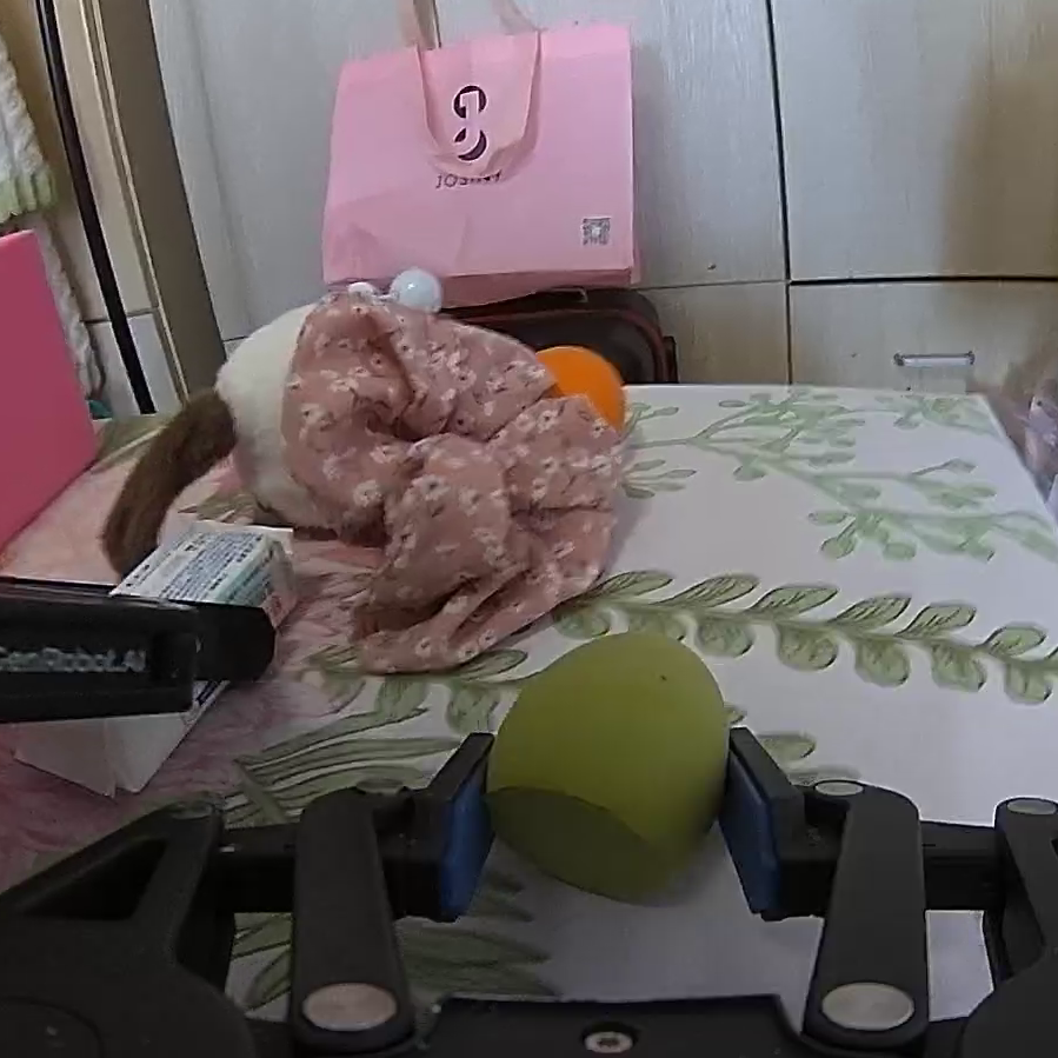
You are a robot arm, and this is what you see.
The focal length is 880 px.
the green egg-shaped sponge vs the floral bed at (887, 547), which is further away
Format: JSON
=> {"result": "floral bed"}
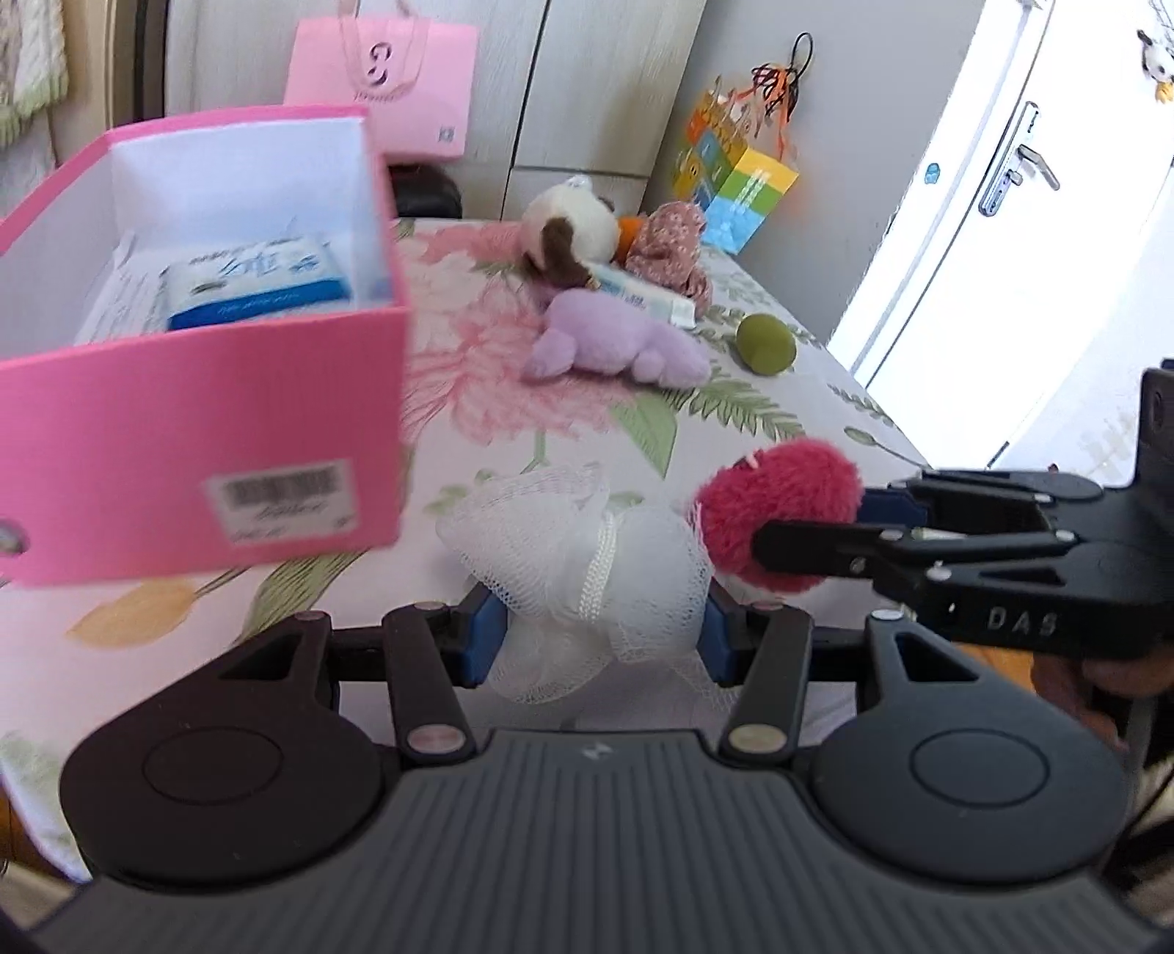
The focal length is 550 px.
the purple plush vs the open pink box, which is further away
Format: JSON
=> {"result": "purple plush"}
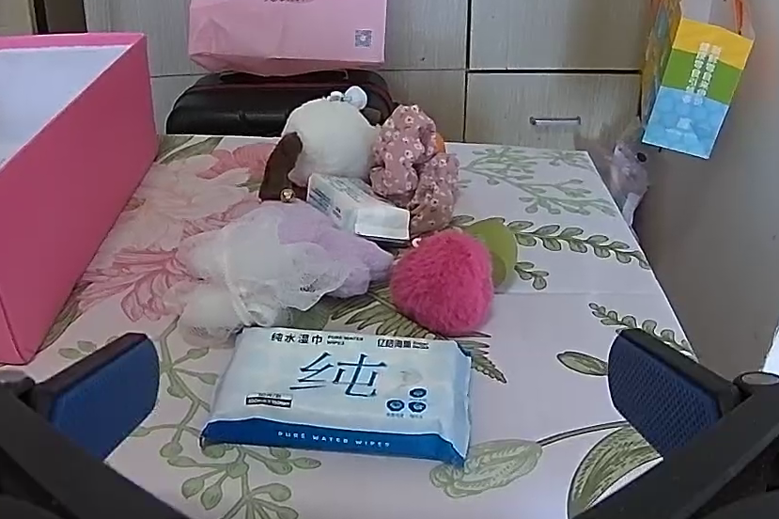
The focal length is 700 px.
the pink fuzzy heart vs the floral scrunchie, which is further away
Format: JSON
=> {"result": "floral scrunchie"}
